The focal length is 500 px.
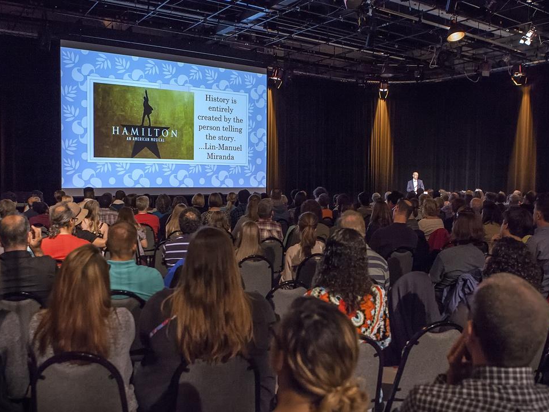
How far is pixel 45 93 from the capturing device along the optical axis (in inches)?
439

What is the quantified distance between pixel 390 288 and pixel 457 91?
16.3 metres

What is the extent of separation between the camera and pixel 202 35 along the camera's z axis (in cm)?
1255

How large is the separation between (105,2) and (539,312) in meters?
11.2

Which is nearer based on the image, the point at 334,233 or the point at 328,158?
the point at 334,233

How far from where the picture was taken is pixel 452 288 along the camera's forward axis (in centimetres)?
388

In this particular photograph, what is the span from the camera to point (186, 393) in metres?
2.06

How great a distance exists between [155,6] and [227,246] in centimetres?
1026

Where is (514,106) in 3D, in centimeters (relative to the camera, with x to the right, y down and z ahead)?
(785, -324, 1668)

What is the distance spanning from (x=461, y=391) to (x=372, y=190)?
17281 mm

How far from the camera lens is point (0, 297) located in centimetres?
280

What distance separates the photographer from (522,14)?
1287 cm

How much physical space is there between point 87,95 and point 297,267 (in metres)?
7.96

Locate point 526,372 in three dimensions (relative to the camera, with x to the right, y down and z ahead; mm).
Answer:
(651, 430, 1321)

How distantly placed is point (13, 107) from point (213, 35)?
200 inches

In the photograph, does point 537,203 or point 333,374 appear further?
point 537,203

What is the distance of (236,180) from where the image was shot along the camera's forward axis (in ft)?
42.5

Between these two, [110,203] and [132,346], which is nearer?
[132,346]

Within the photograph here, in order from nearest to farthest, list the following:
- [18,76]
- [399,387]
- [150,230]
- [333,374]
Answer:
[333,374]
[399,387]
[150,230]
[18,76]

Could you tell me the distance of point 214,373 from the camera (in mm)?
2076

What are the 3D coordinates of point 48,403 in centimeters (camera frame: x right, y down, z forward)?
(-87, 76, 191)

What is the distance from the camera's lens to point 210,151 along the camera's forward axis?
487 inches

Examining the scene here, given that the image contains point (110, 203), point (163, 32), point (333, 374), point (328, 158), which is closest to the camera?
point (333, 374)
